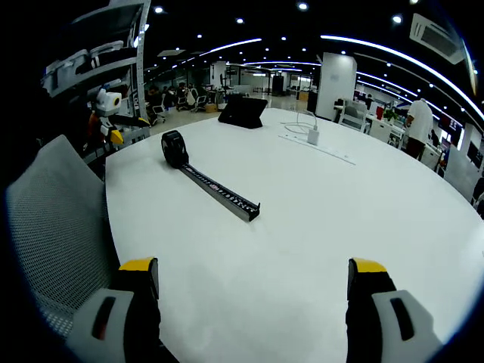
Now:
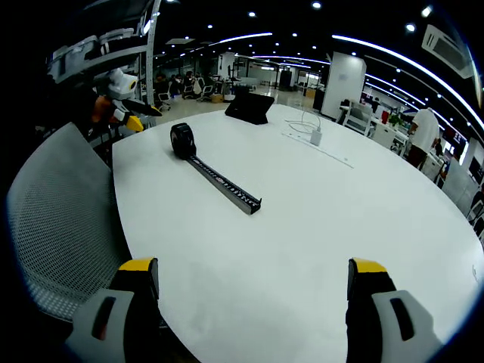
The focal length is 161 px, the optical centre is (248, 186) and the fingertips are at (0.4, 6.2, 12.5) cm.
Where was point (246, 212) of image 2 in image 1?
[244, 219]
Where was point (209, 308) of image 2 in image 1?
[208, 313]
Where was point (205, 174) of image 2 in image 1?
[199, 182]
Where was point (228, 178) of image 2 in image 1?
[223, 185]
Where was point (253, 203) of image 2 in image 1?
[251, 209]
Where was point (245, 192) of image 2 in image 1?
[241, 198]
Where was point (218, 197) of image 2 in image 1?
[213, 204]
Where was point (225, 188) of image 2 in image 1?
[220, 195]
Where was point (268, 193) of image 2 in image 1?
[266, 198]
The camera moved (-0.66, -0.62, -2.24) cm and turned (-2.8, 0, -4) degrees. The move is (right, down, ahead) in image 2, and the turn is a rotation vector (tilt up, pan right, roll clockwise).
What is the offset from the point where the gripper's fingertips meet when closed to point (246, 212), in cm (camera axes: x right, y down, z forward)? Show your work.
In image 1: (244, 219)
Lens distortion: small
With the camera's turn undone = (244, 219) rotated by (2.8, 0, 4) degrees = (242, 211)
Parallax in x = 242 - 246 = -4 px, too small to triangulate
Estimated depth ≈ 27.3 cm
Right of the camera = (x - centre x) · depth / focal length = (246 - 248) · 27.3 / 161 = -0.3 cm
Down from the camera = (y - centre y) · depth / focal length = (212 - 186) · 27.3 / 161 = 4.4 cm
From the fingertips = (right, down, depth) - fingertips = (-0.3, 4.4, 27.3) - (0.4, 6.2, 12.5) = (-0.7, -1.8, 14.8) cm
Would the fingertips close on that exact spot? no
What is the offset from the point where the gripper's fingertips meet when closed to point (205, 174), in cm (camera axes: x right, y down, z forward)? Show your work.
In image 1: (199, 182)
Lens distortion: small
With the camera's turn undone = (199, 182) rotated by (2.8, 0, 4) degrees = (200, 171)
Parallax in x = 200 - 205 = -5 px, too small to triangulate
Estimated depth ≈ 34.4 cm
Right of the camera ≈ -9.5 cm
Down from the camera ≈ -2.6 cm
From the fingertips = (right, down, depth) - fingertips = (-9.5, -2.6, 34.4) - (0.4, 6.2, 12.5) = (-9.9, -8.8, 21.9) cm
Would the fingertips close on that exact spot? no
